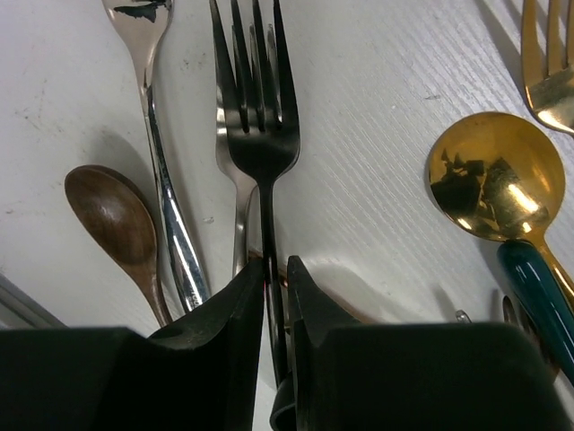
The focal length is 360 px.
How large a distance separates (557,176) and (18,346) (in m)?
0.148

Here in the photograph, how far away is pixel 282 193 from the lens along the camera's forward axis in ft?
0.475

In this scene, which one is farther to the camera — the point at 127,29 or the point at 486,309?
the point at 486,309

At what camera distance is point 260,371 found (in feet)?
0.621

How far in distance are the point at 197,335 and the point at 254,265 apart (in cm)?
5.9

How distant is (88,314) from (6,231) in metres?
0.058

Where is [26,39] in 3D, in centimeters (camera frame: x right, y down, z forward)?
(-10.0, -6.8, 13.4)

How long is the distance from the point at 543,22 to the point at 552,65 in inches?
0.52

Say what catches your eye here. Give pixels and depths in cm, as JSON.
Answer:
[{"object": "silver fork", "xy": [240, 204], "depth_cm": 14.8}, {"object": "gold fork", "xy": [549, 63], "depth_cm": 11.1}, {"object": "dark fork", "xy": [260, 136], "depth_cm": 12.9}, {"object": "brown spoon", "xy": [112, 215], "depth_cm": 14.3}, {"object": "silver utensil", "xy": [167, 206], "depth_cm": 15.1}, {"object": "green handle", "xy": [536, 294], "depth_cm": 13.3}]

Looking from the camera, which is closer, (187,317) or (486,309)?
(187,317)

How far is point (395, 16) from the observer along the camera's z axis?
11.3cm

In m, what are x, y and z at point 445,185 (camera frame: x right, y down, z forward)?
(0.058, -0.012, 0.131)

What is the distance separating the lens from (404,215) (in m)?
0.141

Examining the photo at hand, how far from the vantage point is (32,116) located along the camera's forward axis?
14.7 centimetres

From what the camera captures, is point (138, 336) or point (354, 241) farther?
point (354, 241)

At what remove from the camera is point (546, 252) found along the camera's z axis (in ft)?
0.435

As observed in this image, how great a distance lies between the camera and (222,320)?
0.082m

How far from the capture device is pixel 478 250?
0.142m
